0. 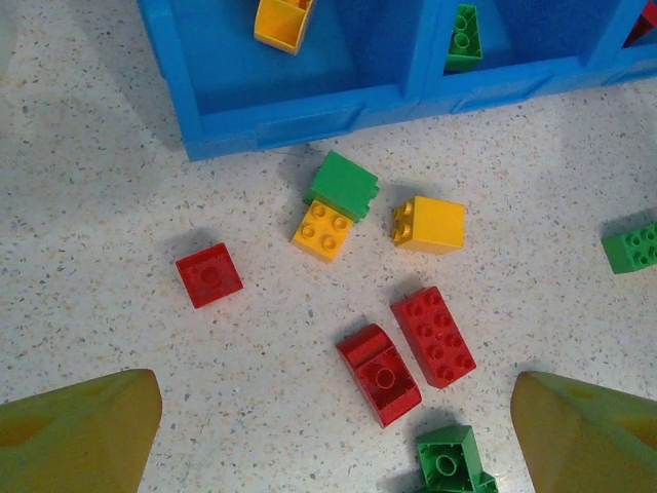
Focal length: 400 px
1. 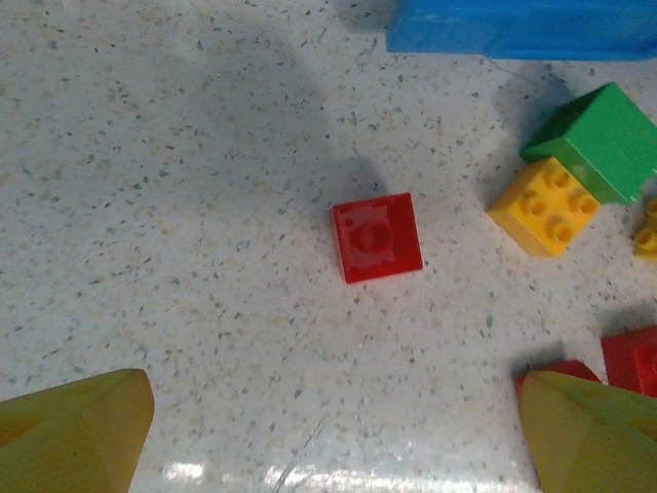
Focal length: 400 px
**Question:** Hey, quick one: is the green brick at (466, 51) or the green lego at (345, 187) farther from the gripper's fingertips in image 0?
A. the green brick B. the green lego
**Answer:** A

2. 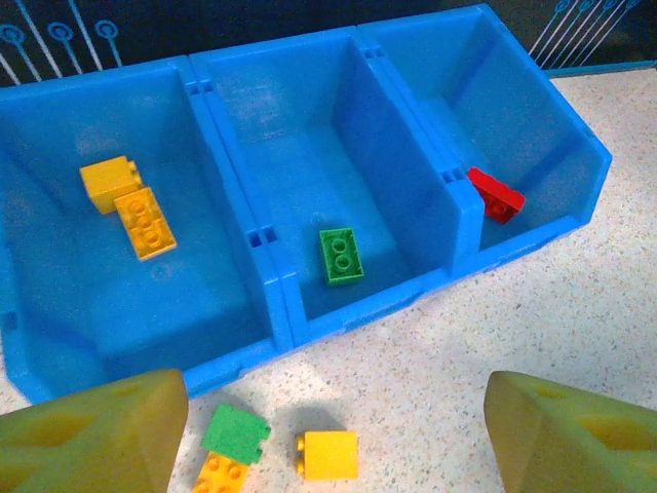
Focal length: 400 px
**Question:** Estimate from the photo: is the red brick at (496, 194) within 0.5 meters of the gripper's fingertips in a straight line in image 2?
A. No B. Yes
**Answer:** B

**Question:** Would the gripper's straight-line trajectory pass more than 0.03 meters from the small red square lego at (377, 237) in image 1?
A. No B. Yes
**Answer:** A

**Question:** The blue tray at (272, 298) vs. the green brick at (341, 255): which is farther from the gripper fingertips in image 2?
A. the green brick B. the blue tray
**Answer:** A

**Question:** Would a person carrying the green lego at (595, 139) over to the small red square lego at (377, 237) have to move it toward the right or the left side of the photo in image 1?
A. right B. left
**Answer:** B

